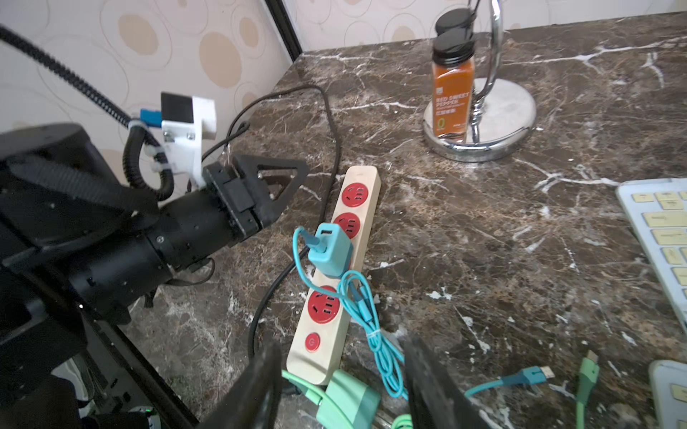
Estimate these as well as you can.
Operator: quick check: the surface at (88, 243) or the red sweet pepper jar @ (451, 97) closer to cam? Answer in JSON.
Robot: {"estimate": "surface at (88, 243)"}
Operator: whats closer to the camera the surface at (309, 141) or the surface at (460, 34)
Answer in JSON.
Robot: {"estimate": "surface at (460, 34)"}
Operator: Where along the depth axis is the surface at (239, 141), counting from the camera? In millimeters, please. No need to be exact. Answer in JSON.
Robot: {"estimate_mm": 543}
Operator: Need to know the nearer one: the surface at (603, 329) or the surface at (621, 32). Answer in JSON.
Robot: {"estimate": "surface at (603, 329)"}
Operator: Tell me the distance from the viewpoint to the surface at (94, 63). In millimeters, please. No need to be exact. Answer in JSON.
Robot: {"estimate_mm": 391}
